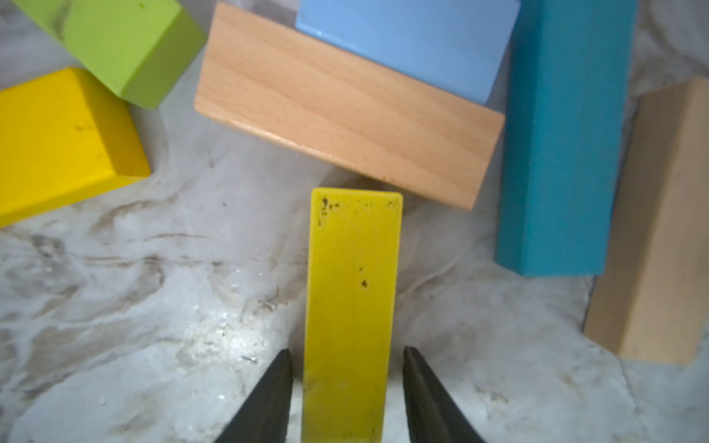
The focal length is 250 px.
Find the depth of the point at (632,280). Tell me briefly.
Measured from the camera, the point at (632,280) is 3.4 inches away.
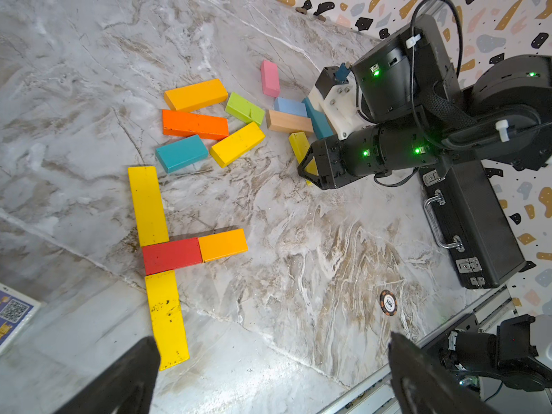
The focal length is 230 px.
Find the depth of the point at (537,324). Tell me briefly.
Measured from the camera, the point at (537,324) is 13.5 inches away.
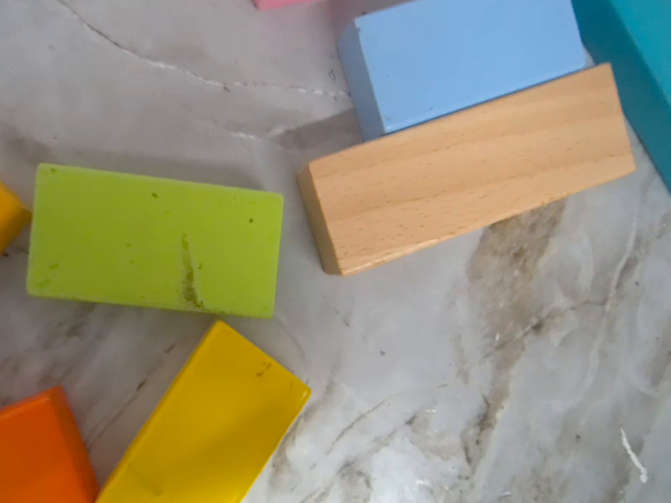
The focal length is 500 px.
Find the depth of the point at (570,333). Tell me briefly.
Measured from the camera, the point at (570,333) is 6.7 inches away.
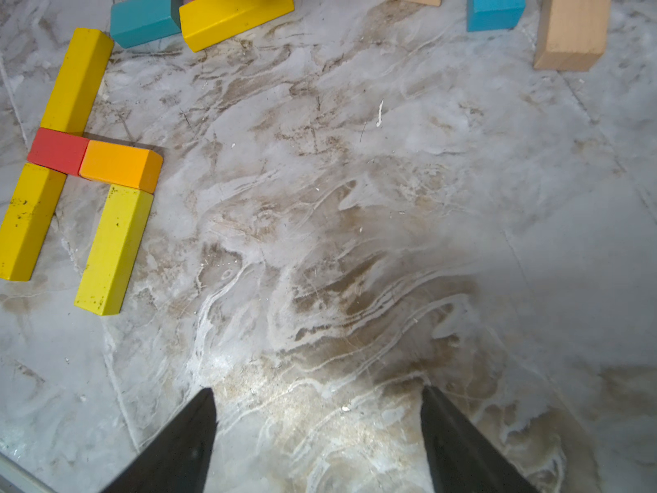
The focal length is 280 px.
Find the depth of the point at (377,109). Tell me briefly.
Measured from the camera, the point at (377,109) is 7.6 inches away.
